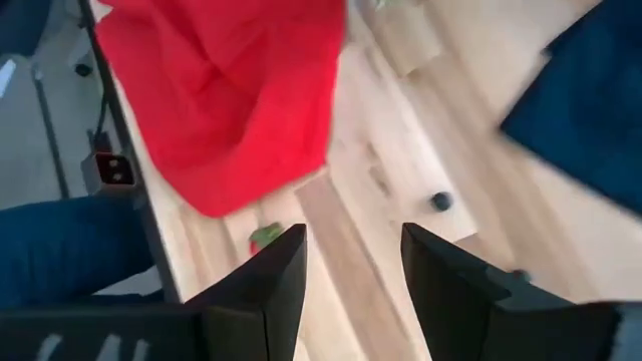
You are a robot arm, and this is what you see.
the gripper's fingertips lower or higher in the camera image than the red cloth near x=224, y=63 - Lower.
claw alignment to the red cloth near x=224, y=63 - Left: 12 centimeters, up: 5 centimeters.
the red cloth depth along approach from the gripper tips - 26 centimeters.
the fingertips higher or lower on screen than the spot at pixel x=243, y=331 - Higher.
